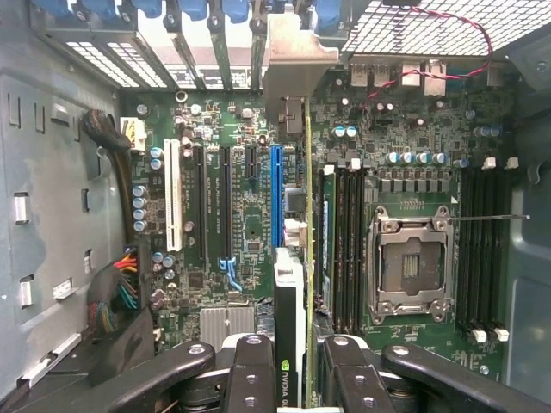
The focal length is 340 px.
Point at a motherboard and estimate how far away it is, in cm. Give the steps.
Pixel: (406, 163)
Edges: (134, 202), (505, 232)
Apparent span = sqrt((505 - 134)^2 + (232 - 202)^2) = 372 px
Real span: about 31.4 cm
Distance = focal length * real span / apparent span = 340 * 31.4 / 372 = 28.7 cm
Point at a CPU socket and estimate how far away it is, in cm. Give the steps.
Pixel: (410, 249)
Edges: (410, 218), (410, 313)
Apparent span = 313 - 218 = 95 px
Real span: about 8.3 cm
Distance = focal length * real span / apparent span = 340 * 8.3 / 95 = 29.7 cm
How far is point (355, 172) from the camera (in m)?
0.272
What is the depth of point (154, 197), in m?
0.270
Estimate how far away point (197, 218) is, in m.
0.273
